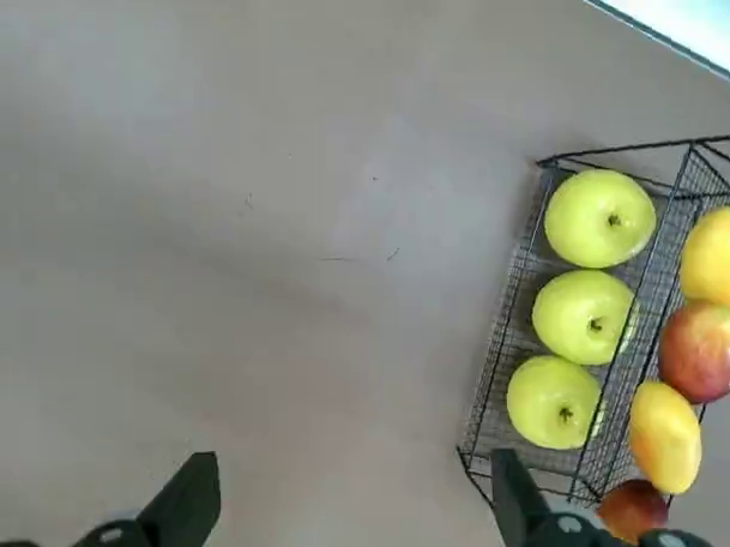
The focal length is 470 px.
vertical offset, wrist-cam image, gripper line to the green apple @ 601,212
A rough figure will do. Up 97 mm.
What is the projected distance from the fingertips to the fruit @ 721,270 along the approach direction? A rough figure will do. 244 mm.
Before grasping the fruit @ 721,270, what lateral and vertical alignment move is needed? A rough figure will do. Right 294 mm, up 43 mm.
Depth reading at the green apple @ 601,212? A rough figure will do. 494 mm.
